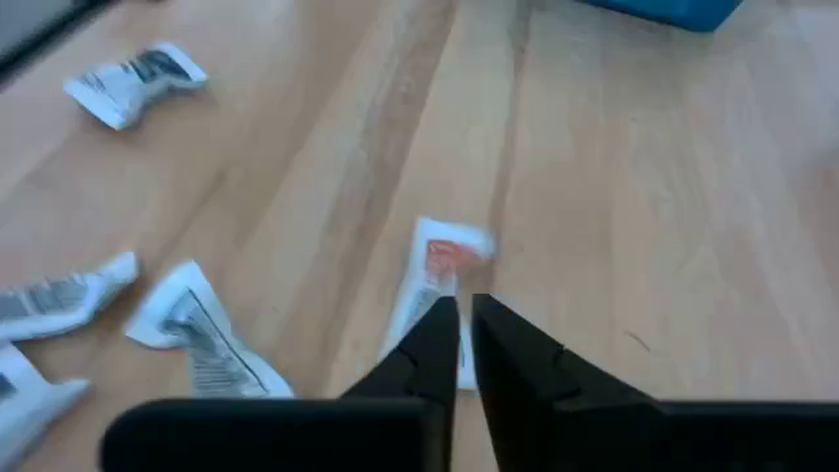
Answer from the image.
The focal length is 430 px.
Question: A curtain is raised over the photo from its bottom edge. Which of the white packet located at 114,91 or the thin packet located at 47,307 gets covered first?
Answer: the thin packet

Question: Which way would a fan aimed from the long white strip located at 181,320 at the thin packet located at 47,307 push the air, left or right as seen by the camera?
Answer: left

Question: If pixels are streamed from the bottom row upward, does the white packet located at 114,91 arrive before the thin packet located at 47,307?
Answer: no

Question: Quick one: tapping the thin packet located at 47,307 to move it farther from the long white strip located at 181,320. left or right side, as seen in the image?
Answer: right

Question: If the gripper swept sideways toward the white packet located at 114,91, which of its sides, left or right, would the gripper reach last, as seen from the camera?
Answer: left

